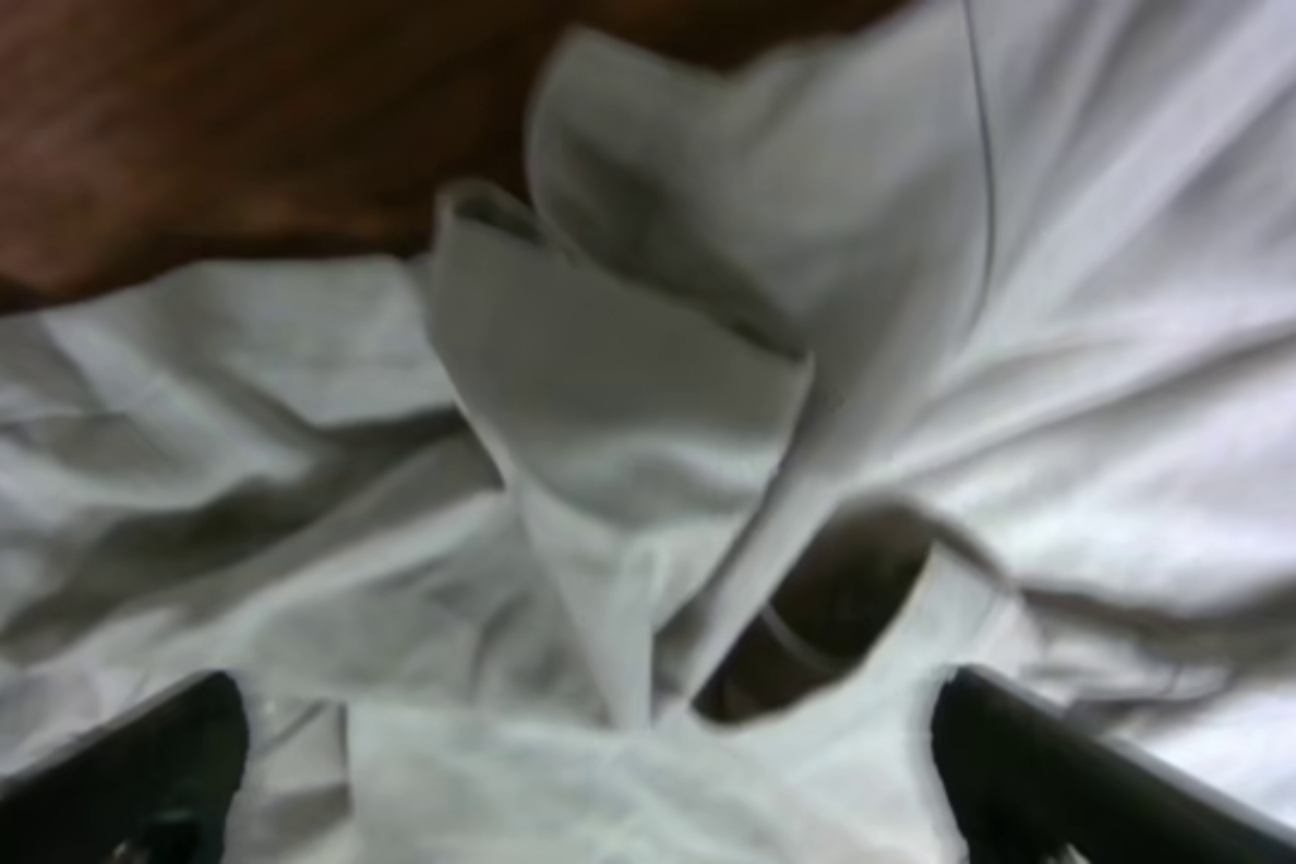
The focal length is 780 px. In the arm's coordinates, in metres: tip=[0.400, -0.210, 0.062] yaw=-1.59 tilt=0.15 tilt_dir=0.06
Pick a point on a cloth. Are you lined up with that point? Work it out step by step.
Cloth: at (925, 267)
Where the gripper would land: (591, 500)
Gap right in the picture ≈ 0.053 m
Gap up in the picture ≈ 0.049 m
Picture right, in the arm's axes = (cos(yaw), sin(yaw)) = (cos(-1.59), sin(-1.59)) = (-0.019, -1.000)
Picture up, in the arm's axes = (-sin(yaw), cos(yaw)) = (1.000, -0.019)
Move = gap right × picture right + gap up × picture up = 0.053 × (-0.019, -1.000) + 0.049 × (1.000, -0.019) = (0.048, -0.054) m
New position = tip + move = (0.400, -0.210) + (0.048, -0.054) = (0.448, -0.264) m
Length of the move = √(0.048² + (-0.054)²) = 0.072 m
Lined up (within 0.02 m)? 0.072 ≥ 0.02, so no
